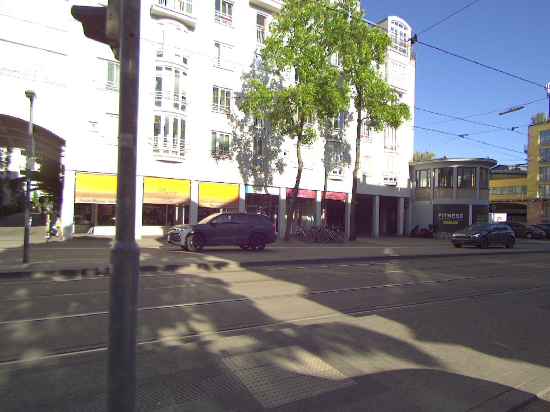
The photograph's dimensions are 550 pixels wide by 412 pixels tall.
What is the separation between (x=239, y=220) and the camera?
14957mm

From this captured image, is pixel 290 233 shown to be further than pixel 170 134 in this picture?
Yes

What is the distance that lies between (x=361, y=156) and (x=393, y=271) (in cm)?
1993

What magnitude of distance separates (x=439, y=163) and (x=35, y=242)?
29816 millimetres

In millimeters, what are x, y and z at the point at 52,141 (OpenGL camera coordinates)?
(-13295, 3669, -19588)

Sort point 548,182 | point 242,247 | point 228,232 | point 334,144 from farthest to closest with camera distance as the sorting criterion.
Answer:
point 548,182
point 334,144
point 242,247
point 228,232

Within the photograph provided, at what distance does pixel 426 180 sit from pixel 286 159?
16444mm

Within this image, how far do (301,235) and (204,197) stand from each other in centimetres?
663

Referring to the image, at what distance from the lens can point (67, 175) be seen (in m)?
16.7

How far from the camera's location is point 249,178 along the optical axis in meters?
22.7

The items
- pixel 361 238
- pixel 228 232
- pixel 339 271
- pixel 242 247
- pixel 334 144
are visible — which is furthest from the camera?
pixel 334 144

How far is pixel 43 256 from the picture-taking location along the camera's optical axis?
33.1ft

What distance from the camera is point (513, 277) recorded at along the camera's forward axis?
31.9ft

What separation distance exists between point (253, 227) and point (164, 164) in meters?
7.83

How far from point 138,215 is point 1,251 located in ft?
25.3

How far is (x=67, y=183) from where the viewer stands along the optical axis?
1673 cm

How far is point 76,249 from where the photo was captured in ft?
41.7

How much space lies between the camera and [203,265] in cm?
969

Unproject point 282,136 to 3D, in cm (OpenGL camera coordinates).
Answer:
(54, 474, -2421)

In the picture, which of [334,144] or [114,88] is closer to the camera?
[114,88]

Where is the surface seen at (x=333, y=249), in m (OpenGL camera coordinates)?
(2.59, -1.87, -15.32)

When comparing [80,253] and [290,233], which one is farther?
[290,233]

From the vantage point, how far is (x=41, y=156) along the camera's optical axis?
91.1ft
